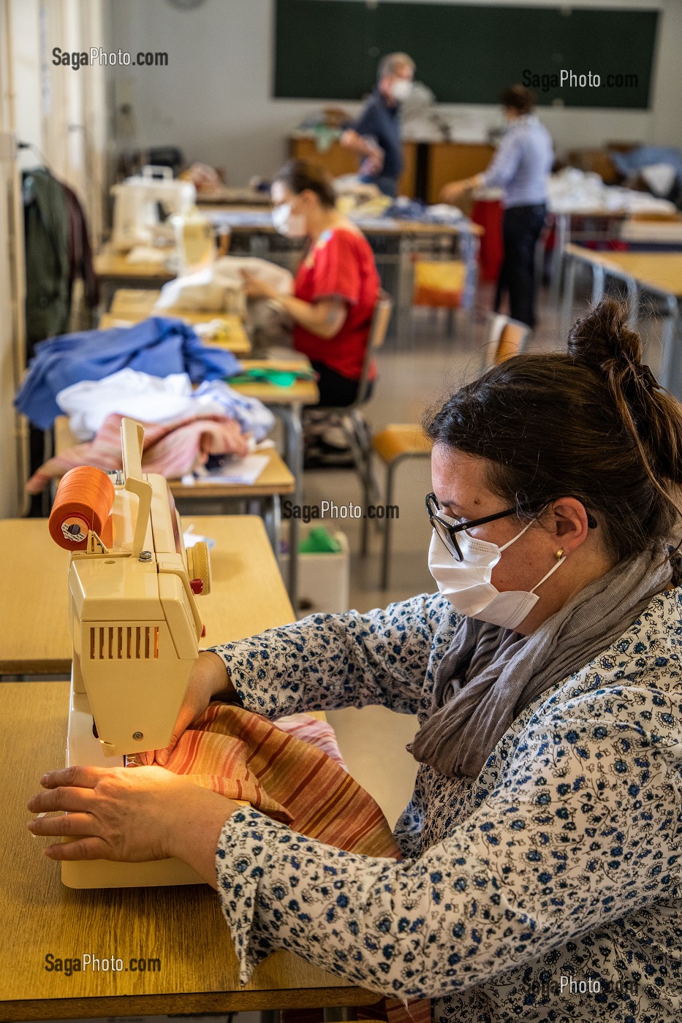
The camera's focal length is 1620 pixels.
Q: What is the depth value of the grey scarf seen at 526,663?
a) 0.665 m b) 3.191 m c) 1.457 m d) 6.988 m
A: c
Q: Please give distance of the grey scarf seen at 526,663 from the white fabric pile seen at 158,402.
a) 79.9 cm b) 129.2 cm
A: b
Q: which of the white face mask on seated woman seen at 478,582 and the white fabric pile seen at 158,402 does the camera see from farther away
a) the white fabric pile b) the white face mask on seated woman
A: a
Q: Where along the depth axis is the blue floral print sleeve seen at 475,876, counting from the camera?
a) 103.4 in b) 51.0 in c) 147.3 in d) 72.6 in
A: b
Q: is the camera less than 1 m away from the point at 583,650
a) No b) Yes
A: a
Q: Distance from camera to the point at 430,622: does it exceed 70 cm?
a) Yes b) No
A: a
